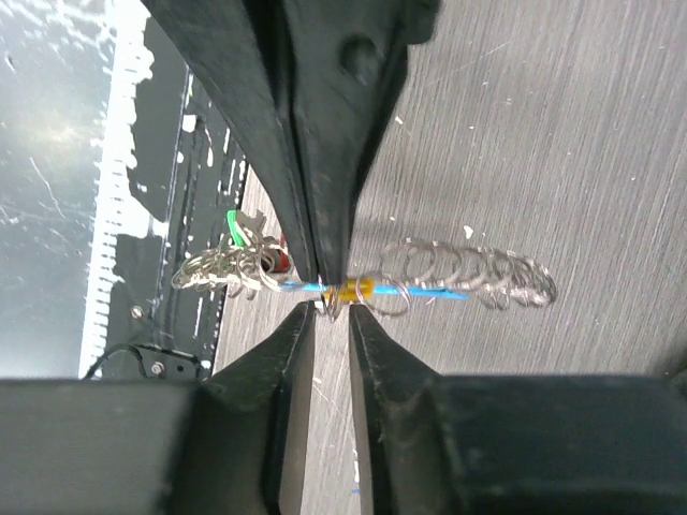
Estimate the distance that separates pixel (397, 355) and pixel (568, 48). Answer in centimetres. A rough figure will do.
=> Roughly 33 centimetres.
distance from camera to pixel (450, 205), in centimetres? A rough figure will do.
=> The camera is 34 centimetres from pixel (450, 205).
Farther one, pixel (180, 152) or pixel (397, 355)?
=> Pixel (180, 152) is more distant.
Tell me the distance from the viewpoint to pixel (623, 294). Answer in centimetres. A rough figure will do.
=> Roughly 34 centimetres.
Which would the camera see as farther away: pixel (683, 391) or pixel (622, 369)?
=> Pixel (622, 369), I'd say.
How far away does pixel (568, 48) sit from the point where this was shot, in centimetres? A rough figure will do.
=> Its depth is about 32 centimetres.
